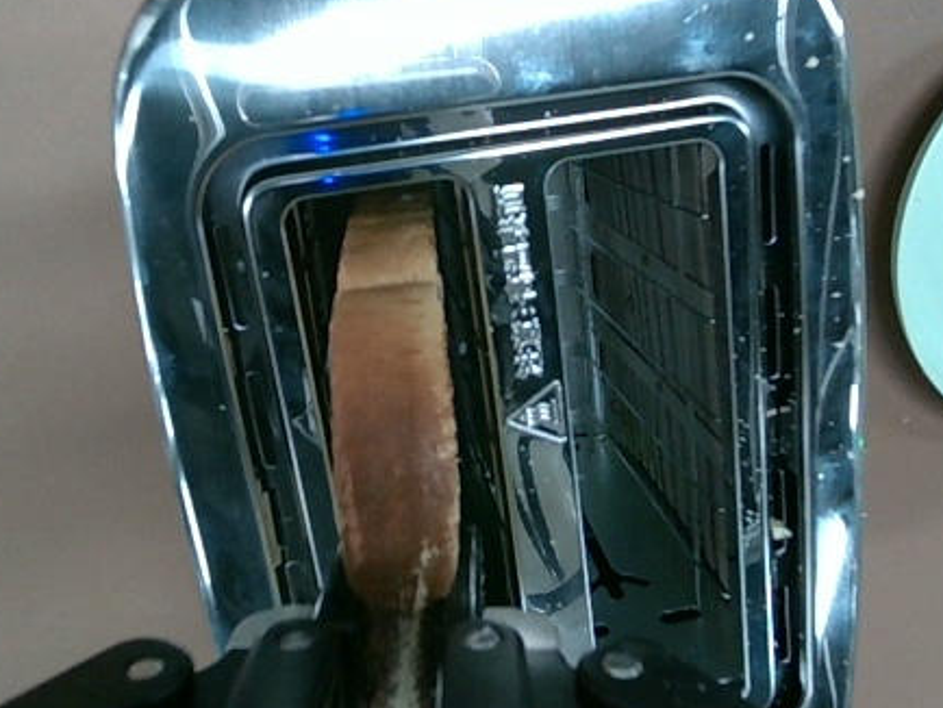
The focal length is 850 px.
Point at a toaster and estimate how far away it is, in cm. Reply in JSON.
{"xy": [592, 55], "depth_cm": 15.7}
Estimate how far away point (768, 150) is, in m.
0.168
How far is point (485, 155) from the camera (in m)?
0.159
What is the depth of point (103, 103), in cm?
31.9
